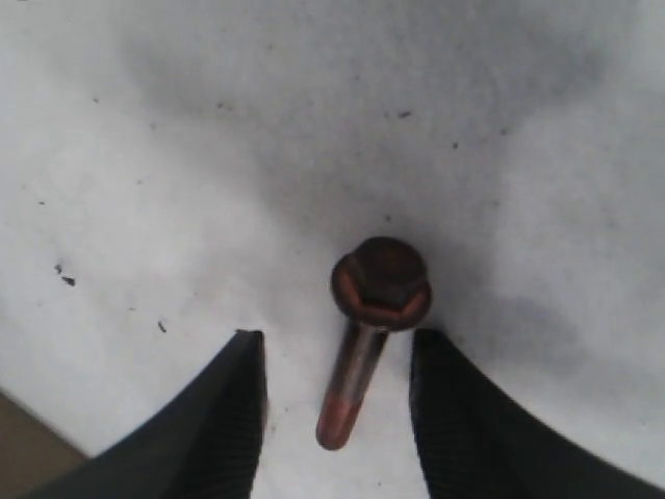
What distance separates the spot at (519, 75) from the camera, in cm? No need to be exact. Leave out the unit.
8
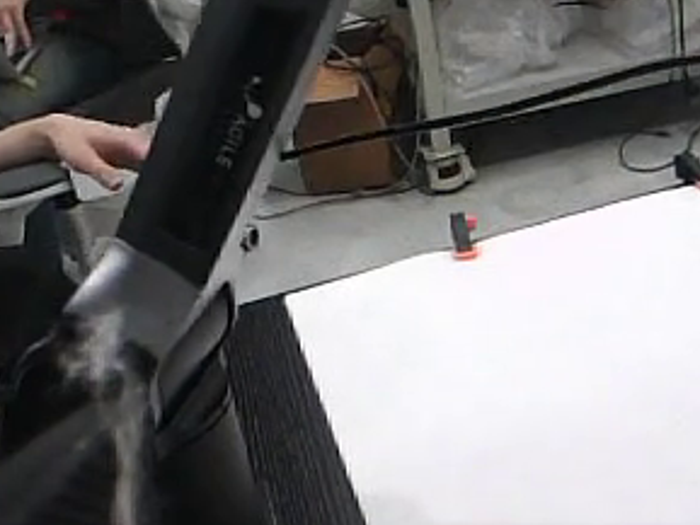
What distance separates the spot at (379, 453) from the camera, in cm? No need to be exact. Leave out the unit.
69
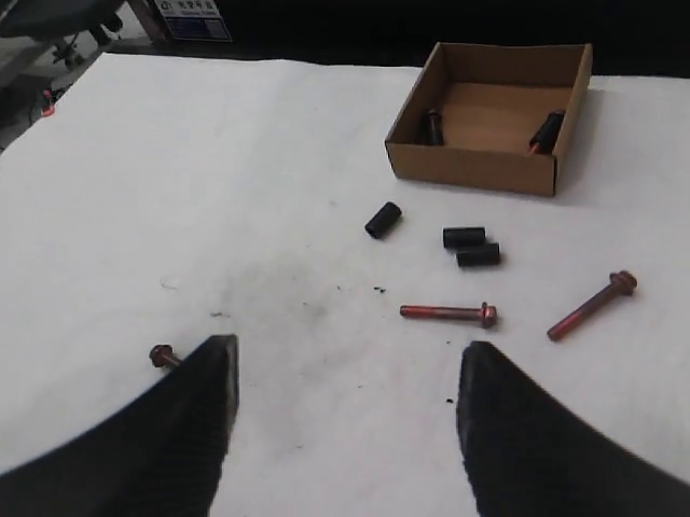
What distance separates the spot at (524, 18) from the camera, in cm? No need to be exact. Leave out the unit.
60
